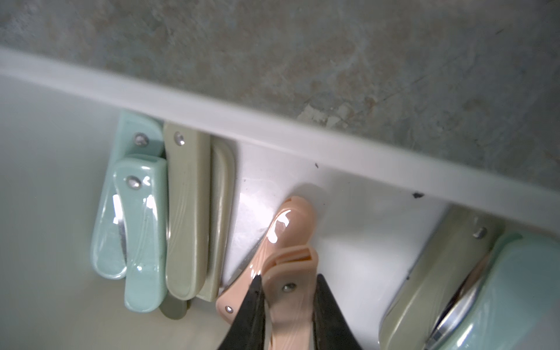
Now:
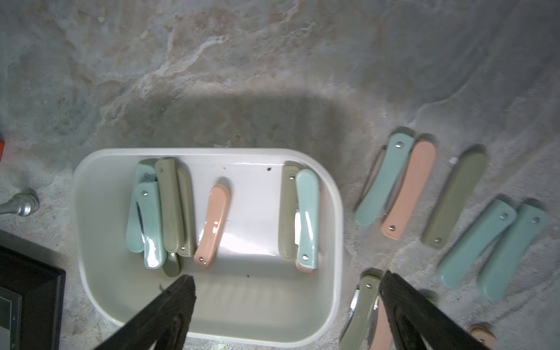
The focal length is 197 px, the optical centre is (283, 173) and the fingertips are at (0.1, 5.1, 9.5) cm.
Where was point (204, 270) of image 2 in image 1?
[226, 324]
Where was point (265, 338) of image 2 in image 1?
out of view
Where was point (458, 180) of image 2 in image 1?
out of view
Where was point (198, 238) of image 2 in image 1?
[231, 271]
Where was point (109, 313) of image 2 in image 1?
out of view
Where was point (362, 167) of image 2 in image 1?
out of view
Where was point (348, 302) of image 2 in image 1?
out of view
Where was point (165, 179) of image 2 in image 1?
[185, 161]
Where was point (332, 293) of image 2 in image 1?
out of view
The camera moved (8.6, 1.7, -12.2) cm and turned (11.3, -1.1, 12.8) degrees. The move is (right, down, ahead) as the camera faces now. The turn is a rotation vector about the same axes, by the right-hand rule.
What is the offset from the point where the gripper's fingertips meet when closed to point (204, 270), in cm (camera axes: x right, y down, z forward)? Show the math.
Match in image 1: (226, 324)
Lens distortion: small
Without the rotation = (226, 324) rotated by (-11.3, 1.1, -12.8) degrees = (265, 408)
Shift in y = 408 - 270 = 138 px
Pixels from centre = 408 - 173 = 235 px
Depth = (focal length * move down - pixels from centre * move ahead) / shift = (197 * 1.7 - 235 * (-12.2)) / 138 = (334.9 - (-2867)) / 138 = 3201.9 / 138 = 23.2 cm
Right of the camera: about -9.4 cm
Down from the camera: about 10.7 cm
From the fingertips = (right, down, depth) - fingertips = (-9.4, 10.7, 23.2) - (0.1, 5.1, 9.5) = (-9.5, 5.6, 13.7) cm
Is that point where the fingertips would close? no
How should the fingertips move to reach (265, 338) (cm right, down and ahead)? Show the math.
Match in image 1: out of view, so can't triangulate
Depth by eye: about 17.9 cm
Right of the camera: about -1.7 cm
Down from the camera: about 14.0 cm
From the fingertips = (right, down, depth) - fingertips = (-1.7, 14.0, 17.9) - (0.1, 5.1, 9.5) = (-1.8, 8.9, 8.4) cm
Is that point where the fingertips would close? no
